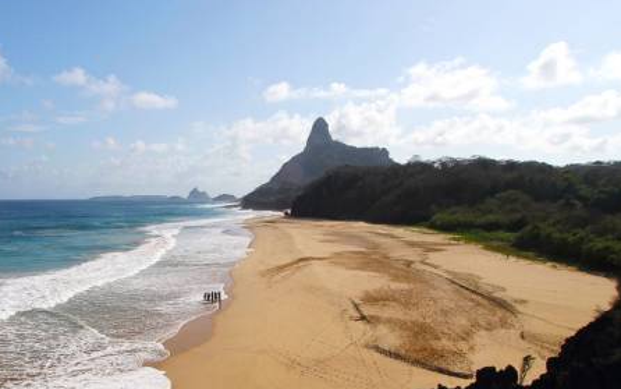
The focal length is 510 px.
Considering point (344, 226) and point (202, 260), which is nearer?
point (202, 260)

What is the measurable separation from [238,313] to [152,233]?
38.7 meters

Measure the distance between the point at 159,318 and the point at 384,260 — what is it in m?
15.4

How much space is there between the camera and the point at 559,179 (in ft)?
188

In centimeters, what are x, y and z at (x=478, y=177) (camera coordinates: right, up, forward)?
(1978, 165, 6473)

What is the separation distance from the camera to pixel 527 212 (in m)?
45.8

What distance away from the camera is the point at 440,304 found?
17685 mm

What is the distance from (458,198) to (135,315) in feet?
171

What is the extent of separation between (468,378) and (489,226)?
119 feet

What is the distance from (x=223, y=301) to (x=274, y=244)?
1936 centimetres

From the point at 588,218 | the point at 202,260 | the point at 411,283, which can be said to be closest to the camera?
the point at 411,283

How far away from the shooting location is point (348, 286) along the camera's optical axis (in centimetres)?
2066

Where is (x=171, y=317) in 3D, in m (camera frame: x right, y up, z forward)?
(-4.68, -4.15, 16.33)

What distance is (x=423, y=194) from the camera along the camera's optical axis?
6616cm

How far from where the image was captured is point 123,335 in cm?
1398

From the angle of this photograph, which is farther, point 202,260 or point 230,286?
point 202,260

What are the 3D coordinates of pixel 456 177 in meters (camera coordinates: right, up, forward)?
(17.74, 1.73, 66.68)

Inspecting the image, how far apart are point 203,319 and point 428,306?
754cm

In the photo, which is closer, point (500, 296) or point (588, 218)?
point (500, 296)

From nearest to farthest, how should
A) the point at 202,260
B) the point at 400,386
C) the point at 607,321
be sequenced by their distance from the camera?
the point at 607,321 < the point at 400,386 < the point at 202,260

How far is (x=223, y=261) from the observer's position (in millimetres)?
30368

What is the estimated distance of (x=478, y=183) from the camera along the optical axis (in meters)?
63.5

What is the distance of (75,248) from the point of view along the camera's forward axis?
123 feet
